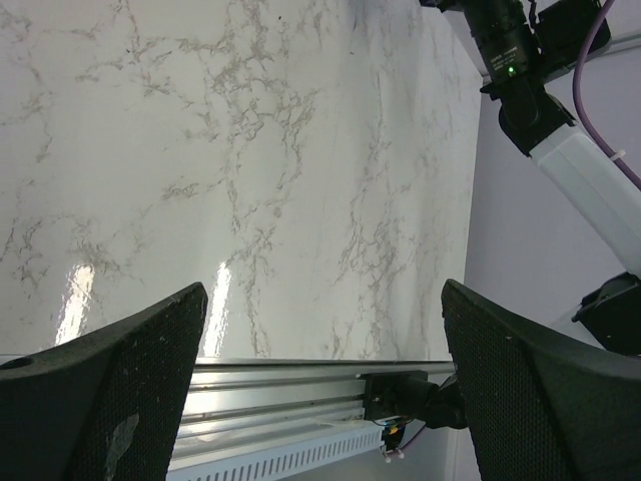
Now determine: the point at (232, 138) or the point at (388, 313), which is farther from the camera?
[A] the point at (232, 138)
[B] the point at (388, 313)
B
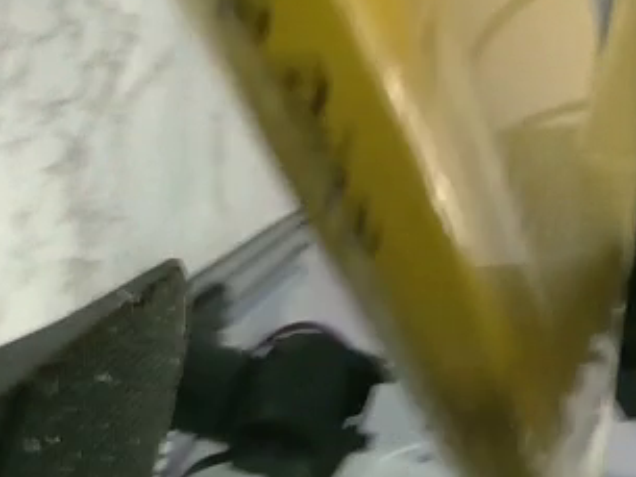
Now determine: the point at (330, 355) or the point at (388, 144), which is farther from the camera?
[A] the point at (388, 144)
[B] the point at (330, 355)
B
